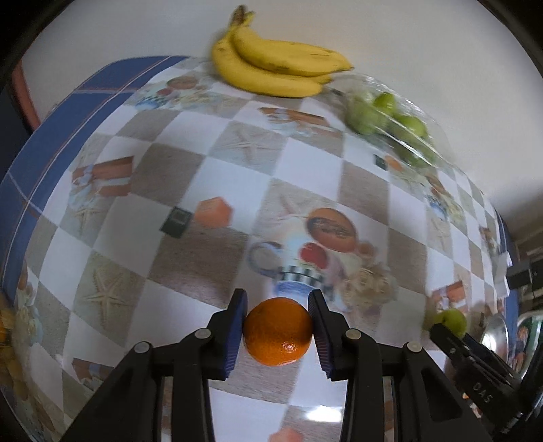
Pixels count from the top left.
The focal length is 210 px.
Operator: Say the depth of the table at (217, 176). Give it in centimetres. No need to be exact. Write numbers in words.
Robot: Eighteen centimetres.
Operator: Which is at less depth: the point at (248, 254) or the point at (277, 332)?
Robot: The point at (277, 332).
Operator: Compare the point at (193, 311) with the point at (367, 190): which one is closer to the camera?
Robot: The point at (193, 311).
Operator: In this picture, how far from the camera is the point at (235, 81)? Give it in centimetres. No need to be exact. Write numbers in words.
Robot: Twenty-two centimetres.
Operator: Please estimate how far the point at (308, 197) lies from the table at (217, 176). Give it in centimetres. No need to be exact. Write numbers in words.
Robot: Nine centimetres.
